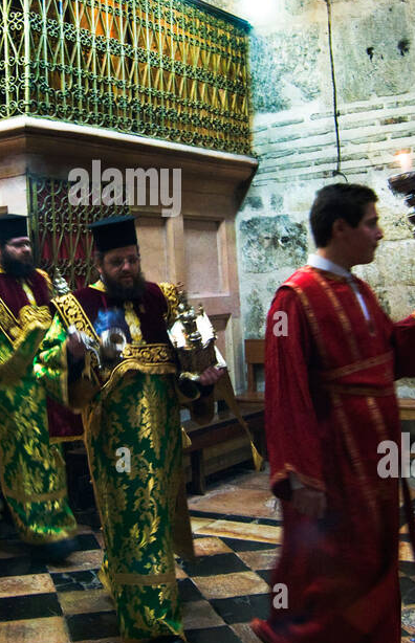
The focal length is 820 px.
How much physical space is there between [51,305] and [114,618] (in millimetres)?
1645

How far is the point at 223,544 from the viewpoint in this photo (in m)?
5.23

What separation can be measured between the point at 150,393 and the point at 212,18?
577cm

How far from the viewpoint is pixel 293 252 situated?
8.71m

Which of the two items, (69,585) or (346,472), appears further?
(69,585)

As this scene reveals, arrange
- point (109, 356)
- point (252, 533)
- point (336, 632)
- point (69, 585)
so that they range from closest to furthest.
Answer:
point (336, 632) → point (109, 356) → point (69, 585) → point (252, 533)

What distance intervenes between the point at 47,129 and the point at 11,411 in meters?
2.26

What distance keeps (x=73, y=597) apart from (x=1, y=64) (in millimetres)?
3933

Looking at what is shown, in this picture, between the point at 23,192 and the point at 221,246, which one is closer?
the point at 23,192

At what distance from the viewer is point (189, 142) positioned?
25.7 ft

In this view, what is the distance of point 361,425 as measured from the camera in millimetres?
2938

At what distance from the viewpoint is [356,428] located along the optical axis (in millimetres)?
2934

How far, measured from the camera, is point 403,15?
7.85 m

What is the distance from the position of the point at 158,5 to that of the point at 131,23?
1.46 feet

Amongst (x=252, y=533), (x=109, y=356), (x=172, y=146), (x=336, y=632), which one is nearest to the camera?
(x=336, y=632)

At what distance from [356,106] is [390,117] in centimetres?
38

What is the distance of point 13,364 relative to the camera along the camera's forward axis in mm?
4727

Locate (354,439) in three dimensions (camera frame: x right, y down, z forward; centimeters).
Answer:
(49, 39, 293)

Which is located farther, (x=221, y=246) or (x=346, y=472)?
(x=221, y=246)

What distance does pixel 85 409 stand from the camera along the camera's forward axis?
3.76 m

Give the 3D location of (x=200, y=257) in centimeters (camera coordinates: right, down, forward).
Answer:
(-8, -68, 853)

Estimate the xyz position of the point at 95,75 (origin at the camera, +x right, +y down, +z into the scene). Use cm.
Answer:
(-94, -208, 675)

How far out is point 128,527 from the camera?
143 inches
